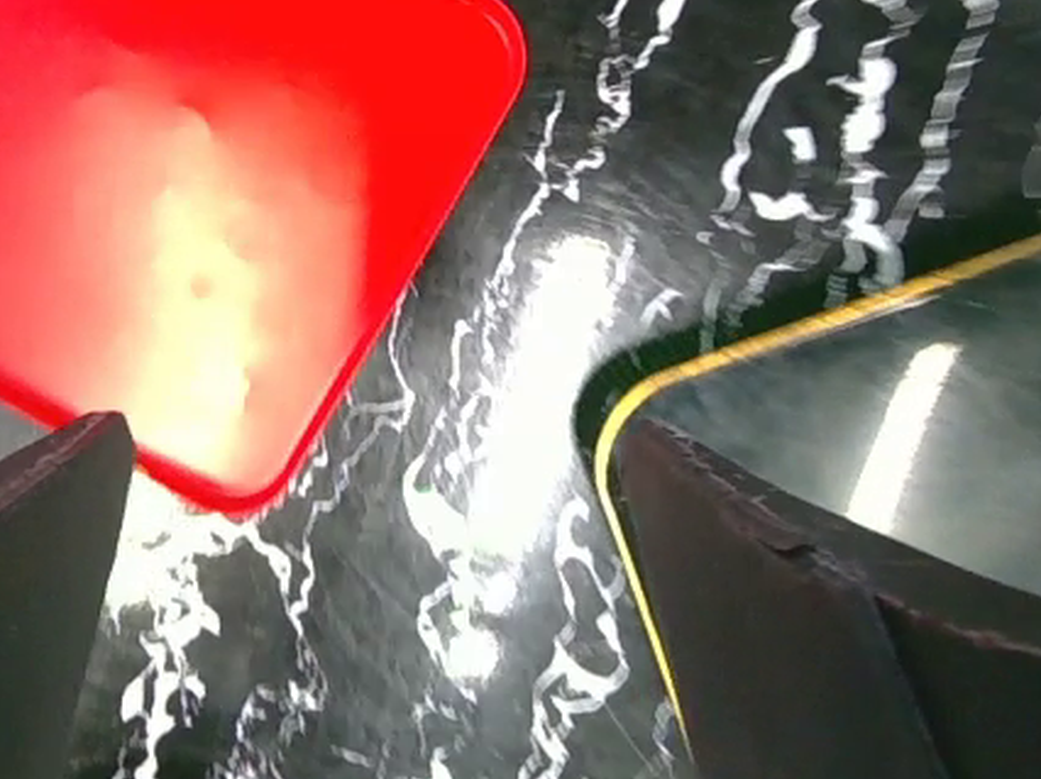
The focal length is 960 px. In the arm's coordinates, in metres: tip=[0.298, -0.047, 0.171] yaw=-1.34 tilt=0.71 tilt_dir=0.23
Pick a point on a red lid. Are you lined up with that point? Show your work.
Red lid: at (155, 115)
Spot straight below the gripper: (386, 308)
Error right in the picture ≈ -0.073 m
Error up in the picture ≈ 0.060 m
Picture right, in the arm's axes = (cos(yaw), sin(yaw)) = (cos(-1.34), sin(-1.34)) = (0.229, -0.973)
Picture up, in the arm's axes = (-sin(yaw), cos(yaw)) = (0.973, 0.229)
Move = error right × picture right + error up × picture up = -0.073 × (0.229, -0.973) + 0.060 × (0.973, 0.229) = (0.042, 0.085) m
New position = tip + move = (0.298, -0.047) + (0.042, 0.085) = (0.340, 0.038) m
Distance to move = √(0.042² + 0.085²) = 0.095 m
Lined up (within 0.02 m)? 0.095 ≥ 0.02, so no
